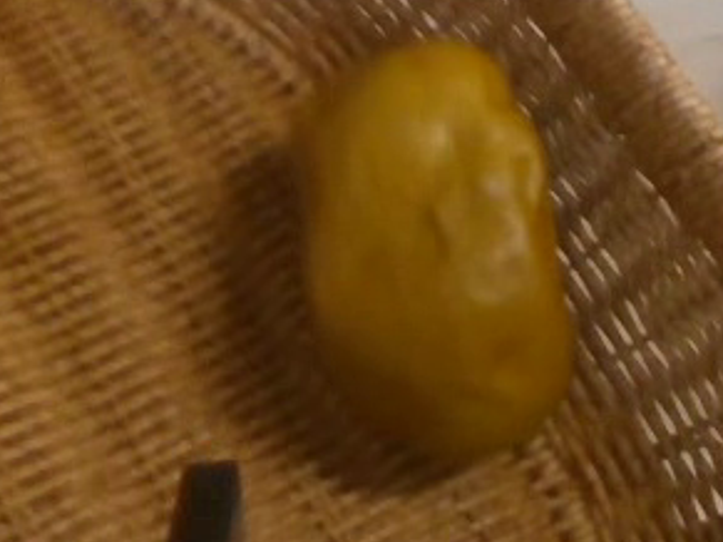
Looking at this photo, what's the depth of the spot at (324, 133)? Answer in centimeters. 32.8 centimeters.
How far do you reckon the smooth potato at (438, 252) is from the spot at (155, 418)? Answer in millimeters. 82 millimeters.
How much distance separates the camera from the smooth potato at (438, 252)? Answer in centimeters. 31.4 centimeters.
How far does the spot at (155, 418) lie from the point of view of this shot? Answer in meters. 0.348 meters.
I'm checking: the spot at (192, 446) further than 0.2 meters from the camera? Yes.
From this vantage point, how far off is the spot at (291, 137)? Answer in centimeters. 34.5 centimeters.
